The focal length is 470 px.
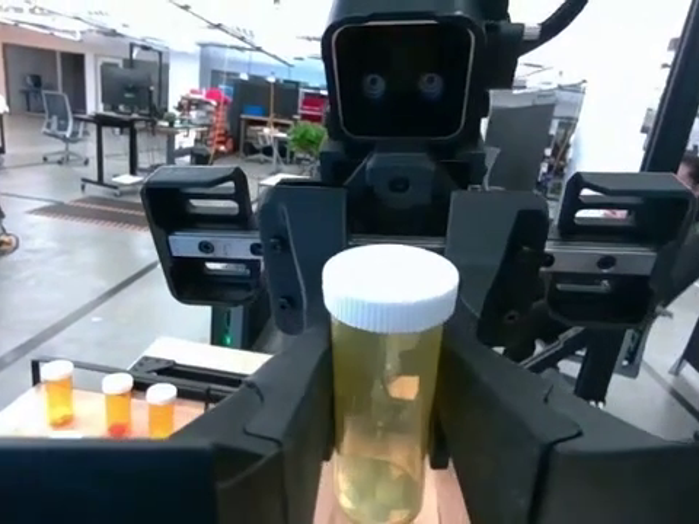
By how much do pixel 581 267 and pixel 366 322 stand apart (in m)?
0.104

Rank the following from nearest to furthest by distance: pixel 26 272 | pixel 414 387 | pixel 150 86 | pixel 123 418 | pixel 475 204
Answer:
pixel 414 387 → pixel 475 204 → pixel 123 418 → pixel 26 272 → pixel 150 86

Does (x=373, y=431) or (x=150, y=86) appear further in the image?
(x=150, y=86)

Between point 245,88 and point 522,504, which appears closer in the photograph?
point 522,504

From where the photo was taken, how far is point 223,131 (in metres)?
5.278

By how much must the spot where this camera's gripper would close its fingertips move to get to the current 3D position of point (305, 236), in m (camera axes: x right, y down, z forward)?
(-0.024, -0.029, 0.050)

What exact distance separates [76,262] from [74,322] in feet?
3.203

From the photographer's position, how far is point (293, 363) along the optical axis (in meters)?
0.083

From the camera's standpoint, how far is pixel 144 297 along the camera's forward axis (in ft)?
10.065

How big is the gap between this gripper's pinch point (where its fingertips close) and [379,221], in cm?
7.4

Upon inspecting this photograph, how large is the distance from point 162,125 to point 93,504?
5771mm

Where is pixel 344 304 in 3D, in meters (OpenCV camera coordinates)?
(-0.001, 0.008, 0.088)

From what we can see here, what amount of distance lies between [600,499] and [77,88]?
6279 mm

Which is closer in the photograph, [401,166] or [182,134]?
[401,166]

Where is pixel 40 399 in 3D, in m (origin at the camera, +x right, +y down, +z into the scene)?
(-0.340, 0.151, 0.509)

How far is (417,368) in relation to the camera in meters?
0.093

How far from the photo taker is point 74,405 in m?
0.497

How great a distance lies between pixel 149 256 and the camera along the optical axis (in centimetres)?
375.9

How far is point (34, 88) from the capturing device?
5.026 meters

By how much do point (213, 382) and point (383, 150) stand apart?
73.7 cm

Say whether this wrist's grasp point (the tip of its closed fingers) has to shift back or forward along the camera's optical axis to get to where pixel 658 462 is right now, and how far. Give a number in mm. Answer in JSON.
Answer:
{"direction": "back", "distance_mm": 69}

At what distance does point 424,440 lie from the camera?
10.3cm

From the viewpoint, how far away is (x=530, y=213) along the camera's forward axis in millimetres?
153

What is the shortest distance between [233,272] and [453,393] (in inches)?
4.82

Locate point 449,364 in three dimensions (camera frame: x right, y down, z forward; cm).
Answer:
(1.9, 2.0, 9.1)

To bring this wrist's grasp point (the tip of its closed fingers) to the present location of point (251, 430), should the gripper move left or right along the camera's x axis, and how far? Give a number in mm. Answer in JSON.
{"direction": "left", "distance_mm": 22}

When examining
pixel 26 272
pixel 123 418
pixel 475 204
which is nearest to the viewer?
pixel 475 204
